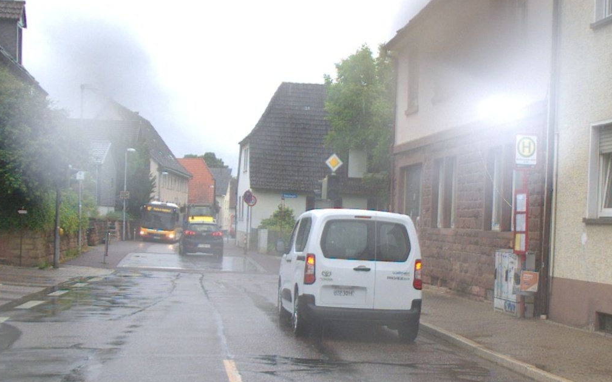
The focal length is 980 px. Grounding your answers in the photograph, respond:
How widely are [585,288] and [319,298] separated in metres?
4.53

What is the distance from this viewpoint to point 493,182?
2024 cm

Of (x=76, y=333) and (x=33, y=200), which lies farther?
(x=33, y=200)

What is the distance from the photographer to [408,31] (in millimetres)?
26040

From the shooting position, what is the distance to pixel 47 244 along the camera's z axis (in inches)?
1183

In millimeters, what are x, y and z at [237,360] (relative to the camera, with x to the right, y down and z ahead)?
(-770, 1830, 11071)

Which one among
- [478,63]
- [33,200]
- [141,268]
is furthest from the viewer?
[141,268]

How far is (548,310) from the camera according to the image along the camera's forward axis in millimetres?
16307

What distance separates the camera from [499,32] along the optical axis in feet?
66.5

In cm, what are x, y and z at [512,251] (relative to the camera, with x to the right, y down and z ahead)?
(370, 104, 1735)

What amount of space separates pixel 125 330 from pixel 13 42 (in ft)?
82.1

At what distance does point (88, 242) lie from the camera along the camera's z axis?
4441cm

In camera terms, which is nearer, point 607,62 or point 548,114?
point 607,62

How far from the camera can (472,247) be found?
2103cm

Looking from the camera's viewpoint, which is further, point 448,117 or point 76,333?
point 448,117

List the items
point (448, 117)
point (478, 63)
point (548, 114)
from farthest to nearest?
point (448, 117) → point (478, 63) → point (548, 114)

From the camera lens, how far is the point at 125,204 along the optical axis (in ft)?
232

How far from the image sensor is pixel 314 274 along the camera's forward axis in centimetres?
1340

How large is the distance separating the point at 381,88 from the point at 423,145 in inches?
953

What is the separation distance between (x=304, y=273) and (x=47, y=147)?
1578cm

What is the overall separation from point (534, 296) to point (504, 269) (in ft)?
3.50

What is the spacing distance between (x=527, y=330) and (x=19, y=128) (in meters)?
17.4

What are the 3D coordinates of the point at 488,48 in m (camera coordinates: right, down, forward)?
(3.83, -2.84, 20.53)
